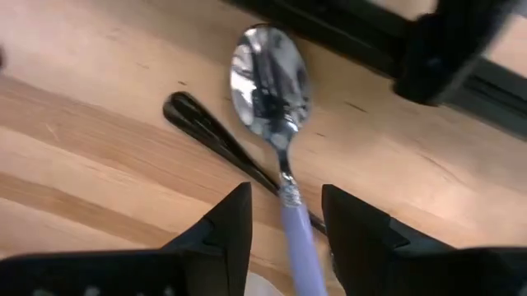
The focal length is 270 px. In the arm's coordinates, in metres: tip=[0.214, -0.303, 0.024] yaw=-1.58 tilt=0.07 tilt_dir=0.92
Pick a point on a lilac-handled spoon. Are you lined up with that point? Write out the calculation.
Lilac-handled spoon: pixel (276, 98)
Going straight down, the gripper lands at: (292, 166)
Offset right in the picture ~ -0.008 m
Offset up in the picture ~ 0.035 m
Picture right, in the arm's axes = (cos(yaw), sin(yaw)) = (cos(-1.58), sin(-1.58)) = (-0.009, -1.000)
Picture up, in the arm's axes = (-sin(yaw), cos(yaw)) = (1.000, -0.009)
Move = offset right * picture right + offset up * picture up = -0.008 * (-0.009, -1.000) + 0.035 * (1.000, -0.009) = (0.035, 0.008) m
New position = tip + move = (0.214, -0.303) + (0.035, 0.008) = (0.249, -0.295) m
Distance to move = sqrt(0.035**2 + 0.008**2) = 0.036 m
Lined up (within 0.02 m)? 0.036 >= 0.02, so no
